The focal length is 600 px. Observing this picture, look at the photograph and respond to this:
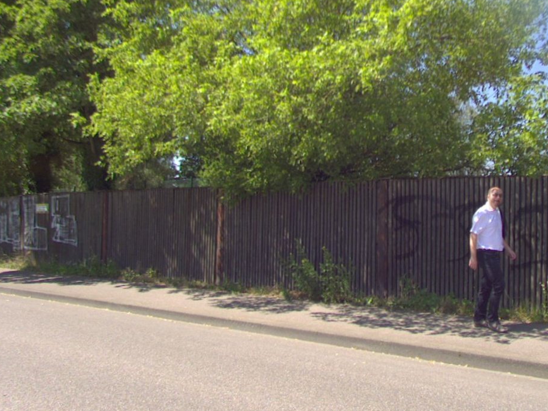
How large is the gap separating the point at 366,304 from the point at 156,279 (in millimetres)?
5661

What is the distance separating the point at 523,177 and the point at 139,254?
29.9 feet

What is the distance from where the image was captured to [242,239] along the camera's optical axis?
12.2 meters

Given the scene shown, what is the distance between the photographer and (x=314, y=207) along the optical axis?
1103 centimetres

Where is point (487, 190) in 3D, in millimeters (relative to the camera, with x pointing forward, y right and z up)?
(7492, 2763, 188)

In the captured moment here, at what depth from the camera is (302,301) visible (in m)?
10.5

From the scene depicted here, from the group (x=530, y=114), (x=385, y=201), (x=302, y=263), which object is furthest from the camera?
(x=302, y=263)

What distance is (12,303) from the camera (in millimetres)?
11930

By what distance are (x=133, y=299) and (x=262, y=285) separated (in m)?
2.40

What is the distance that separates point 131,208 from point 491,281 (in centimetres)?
947

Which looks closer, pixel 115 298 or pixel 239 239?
pixel 115 298

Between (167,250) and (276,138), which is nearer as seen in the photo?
(276,138)

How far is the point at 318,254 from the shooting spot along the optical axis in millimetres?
10887

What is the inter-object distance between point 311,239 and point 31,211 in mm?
9914

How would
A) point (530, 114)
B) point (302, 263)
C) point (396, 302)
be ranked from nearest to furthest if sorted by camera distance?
point (530, 114)
point (396, 302)
point (302, 263)

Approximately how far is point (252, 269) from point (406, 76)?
15.9 ft

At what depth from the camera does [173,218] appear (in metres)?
13.6

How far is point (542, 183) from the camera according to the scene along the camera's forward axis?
327 inches

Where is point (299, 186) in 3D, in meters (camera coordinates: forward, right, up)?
(10.75, 0.48, 0.34)

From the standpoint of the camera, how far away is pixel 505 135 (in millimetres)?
8576

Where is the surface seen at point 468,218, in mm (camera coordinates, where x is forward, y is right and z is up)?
(7534, 2514, -162)

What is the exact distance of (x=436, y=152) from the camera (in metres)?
9.30

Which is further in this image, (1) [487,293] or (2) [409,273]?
(2) [409,273]
